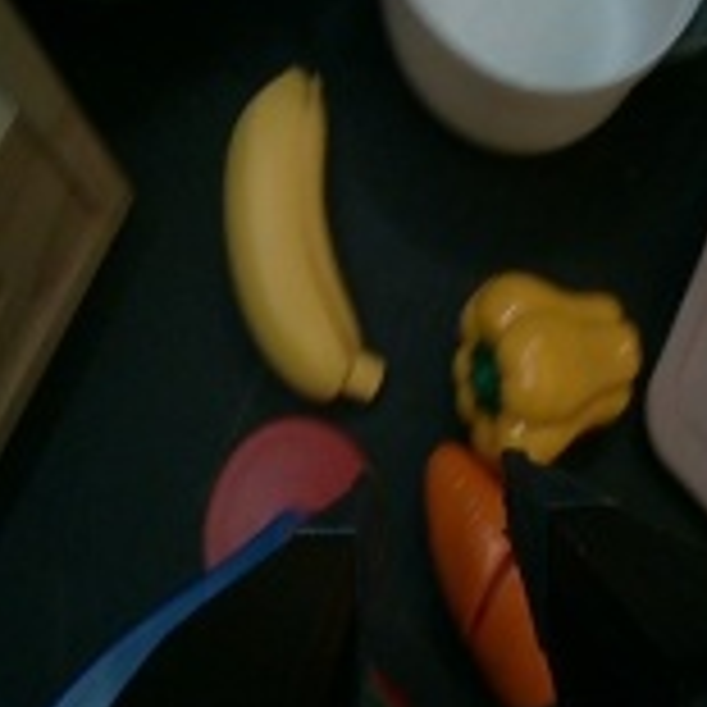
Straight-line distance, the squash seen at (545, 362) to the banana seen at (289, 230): 3.6 in.
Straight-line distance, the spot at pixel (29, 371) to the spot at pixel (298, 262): 3.8 in.
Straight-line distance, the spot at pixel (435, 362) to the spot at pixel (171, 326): 3.9 in.
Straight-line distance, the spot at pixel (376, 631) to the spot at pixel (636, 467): 4.2 in.
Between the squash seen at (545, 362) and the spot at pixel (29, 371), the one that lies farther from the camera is the spot at pixel (29, 371).
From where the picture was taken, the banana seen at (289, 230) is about 9.8 in away.
